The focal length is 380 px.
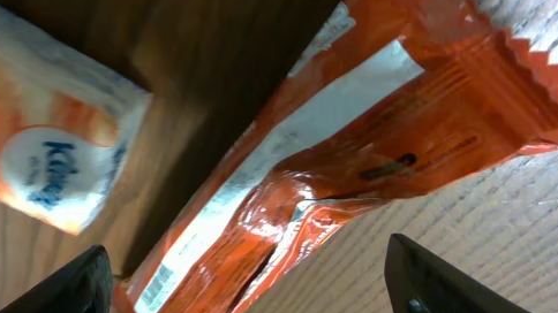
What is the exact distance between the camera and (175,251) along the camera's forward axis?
121mm

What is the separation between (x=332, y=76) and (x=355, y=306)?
10.9 centimetres

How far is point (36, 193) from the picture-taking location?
0.101m

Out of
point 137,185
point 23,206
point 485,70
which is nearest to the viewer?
point 485,70

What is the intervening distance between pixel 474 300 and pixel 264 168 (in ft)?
0.158

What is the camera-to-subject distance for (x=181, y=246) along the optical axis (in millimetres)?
119

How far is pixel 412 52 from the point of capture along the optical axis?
2.86 inches

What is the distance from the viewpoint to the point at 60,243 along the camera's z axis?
17.1cm

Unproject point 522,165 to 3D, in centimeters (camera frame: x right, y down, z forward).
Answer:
(6.4, 0.2, 10.6)

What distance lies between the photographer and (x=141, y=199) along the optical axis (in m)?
0.142

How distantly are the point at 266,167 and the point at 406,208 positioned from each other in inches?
2.12

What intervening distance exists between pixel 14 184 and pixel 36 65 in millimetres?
36

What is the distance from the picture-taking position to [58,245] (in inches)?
6.79

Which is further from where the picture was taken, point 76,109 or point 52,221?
point 52,221

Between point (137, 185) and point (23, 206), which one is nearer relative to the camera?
point (23, 206)

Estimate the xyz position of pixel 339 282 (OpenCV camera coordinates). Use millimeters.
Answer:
(22, 48, 147)

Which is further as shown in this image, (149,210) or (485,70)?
(149,210)

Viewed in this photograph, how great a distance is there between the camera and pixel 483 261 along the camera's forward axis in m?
0.128

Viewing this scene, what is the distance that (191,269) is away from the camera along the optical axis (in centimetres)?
12.3

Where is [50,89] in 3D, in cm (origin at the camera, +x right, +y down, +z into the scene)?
(-5.7, -1.7, 8.7)

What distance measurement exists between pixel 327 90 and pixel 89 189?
2.88 inches

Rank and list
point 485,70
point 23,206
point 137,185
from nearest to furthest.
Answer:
point 485,70 → point 23,206 → point 137,185

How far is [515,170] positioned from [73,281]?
0.112m
